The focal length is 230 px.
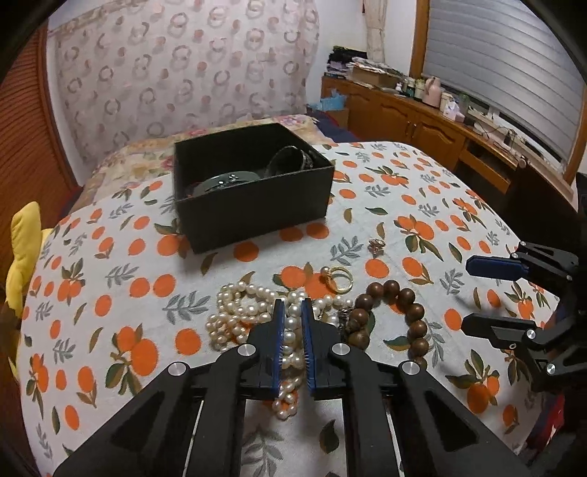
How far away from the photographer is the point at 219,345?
0.13m

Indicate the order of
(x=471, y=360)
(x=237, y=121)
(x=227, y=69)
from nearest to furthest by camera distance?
(x=471, y=360), (x=227, y=69), (x=237, y=121)

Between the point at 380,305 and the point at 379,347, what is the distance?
34mm

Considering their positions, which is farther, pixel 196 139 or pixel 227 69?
pixel 227 69

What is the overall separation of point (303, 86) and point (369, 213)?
2127 mm

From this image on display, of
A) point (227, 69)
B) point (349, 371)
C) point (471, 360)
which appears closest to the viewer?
point (349, 371)

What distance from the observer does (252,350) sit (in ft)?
0.26

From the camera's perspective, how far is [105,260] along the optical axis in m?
0.17

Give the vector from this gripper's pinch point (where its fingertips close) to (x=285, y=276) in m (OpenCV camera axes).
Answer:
(-0.005, -0.014, 0.041)

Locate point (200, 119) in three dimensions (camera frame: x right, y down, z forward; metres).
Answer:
(-0.811, -1.146, 1.619)

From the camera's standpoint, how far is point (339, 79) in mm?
1601

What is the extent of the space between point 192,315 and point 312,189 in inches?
5.33

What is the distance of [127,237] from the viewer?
7.45 inches

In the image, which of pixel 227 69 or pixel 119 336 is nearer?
pixel 119 336

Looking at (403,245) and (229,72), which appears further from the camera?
(229,72)

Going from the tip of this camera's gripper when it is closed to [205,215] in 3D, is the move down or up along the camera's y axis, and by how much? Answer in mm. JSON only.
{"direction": "up", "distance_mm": 60}

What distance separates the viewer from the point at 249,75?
4.937ft

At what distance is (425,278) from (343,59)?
2203 millimetres

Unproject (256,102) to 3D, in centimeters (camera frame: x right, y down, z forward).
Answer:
(-33.8, -134.1, 172.3)

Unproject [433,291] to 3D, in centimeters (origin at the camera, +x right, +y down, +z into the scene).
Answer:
(12.1, 3.6, 16.6)

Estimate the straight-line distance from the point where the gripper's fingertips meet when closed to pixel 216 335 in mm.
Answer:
54

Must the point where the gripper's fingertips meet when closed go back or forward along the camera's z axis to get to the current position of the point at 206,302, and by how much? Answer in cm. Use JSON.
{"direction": "forward", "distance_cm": 2.2}

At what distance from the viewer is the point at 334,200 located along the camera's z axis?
239 mm

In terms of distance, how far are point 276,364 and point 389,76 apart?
76.45 inches

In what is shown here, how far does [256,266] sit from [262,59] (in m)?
2.09

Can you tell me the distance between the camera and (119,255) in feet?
0.57

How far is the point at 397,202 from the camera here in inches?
9.66
